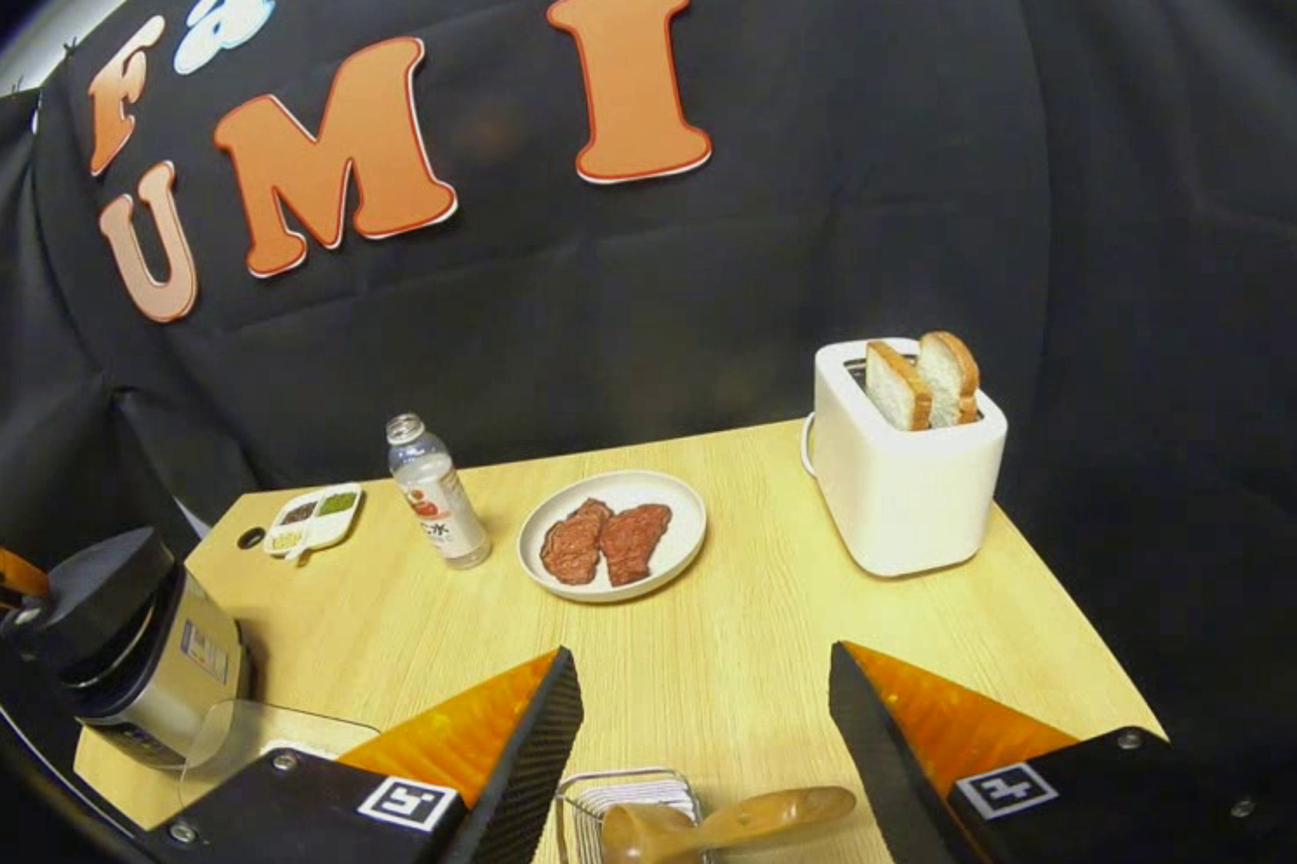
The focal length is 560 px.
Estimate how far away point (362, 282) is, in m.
0.66
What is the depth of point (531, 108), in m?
0.56
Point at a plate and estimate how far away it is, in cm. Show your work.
Position in the image: (621, 487)
Edge pixels: (520, 560), (707, 513)
Size in pixels = sqrt((707 - 520)^2 + (560 - 513)^2) = 193 px
Real size ≈ 20.2 cm
Depth = focal length * real size / size in pixels = 560 * 20.2 / 193 = 58.6 cm
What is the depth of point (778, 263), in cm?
68.1
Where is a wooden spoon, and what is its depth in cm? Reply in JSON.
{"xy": [791, 812], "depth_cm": 13.7}
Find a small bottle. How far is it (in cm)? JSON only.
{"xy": [419, 461], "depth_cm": 49.8}
